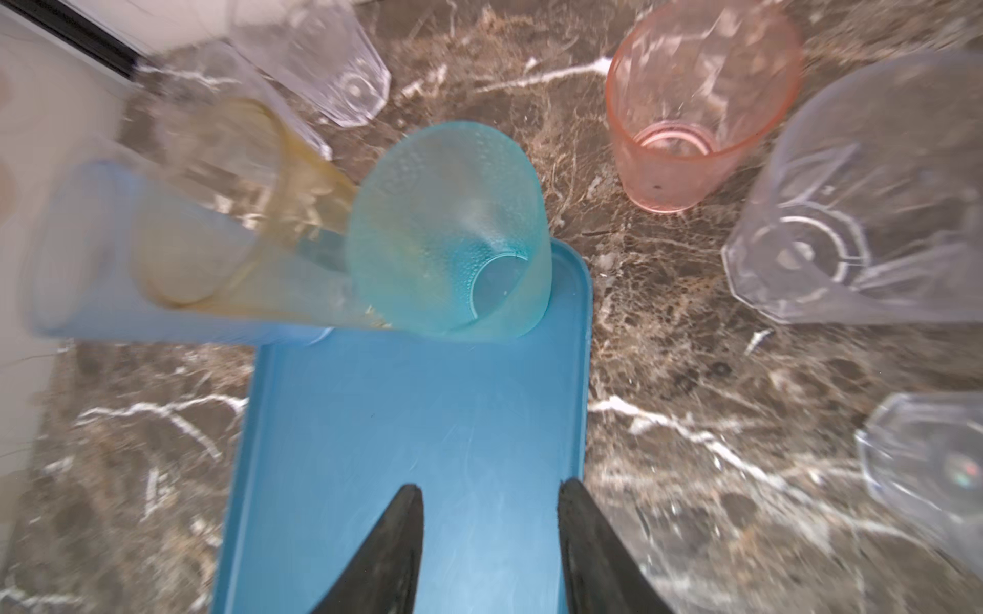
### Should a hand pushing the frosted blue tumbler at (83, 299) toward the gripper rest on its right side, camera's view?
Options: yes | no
no

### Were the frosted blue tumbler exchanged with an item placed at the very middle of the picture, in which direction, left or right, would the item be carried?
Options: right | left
left

